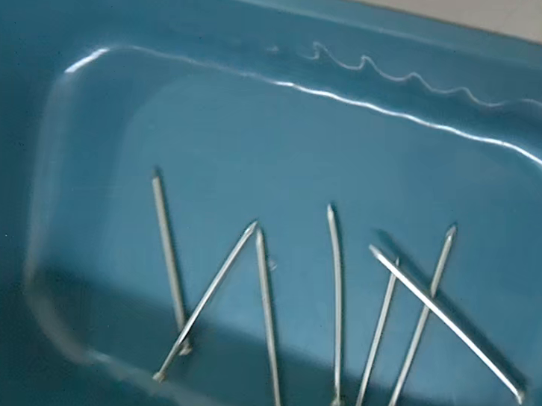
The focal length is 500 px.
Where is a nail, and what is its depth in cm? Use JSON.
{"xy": [380, 255], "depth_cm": 19.0}
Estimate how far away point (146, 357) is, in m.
0.222
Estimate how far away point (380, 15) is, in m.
0.120
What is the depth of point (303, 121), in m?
0.193
